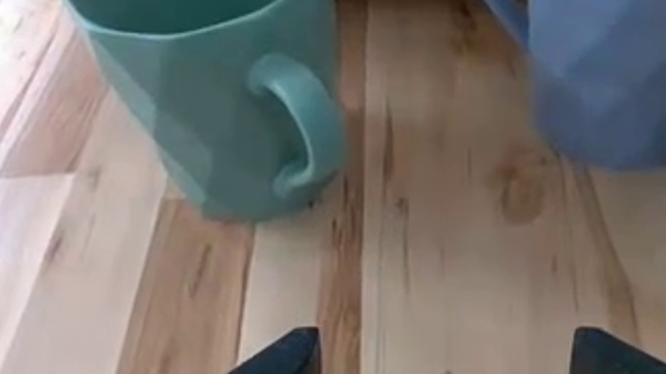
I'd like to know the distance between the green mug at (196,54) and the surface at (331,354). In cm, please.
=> 11.0
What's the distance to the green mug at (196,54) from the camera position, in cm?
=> 21.2
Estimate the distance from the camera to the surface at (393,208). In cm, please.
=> 27.7
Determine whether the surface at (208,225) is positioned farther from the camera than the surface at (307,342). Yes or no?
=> yes
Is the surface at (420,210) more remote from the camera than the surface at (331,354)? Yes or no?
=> yes
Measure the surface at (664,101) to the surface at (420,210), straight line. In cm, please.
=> 10.3
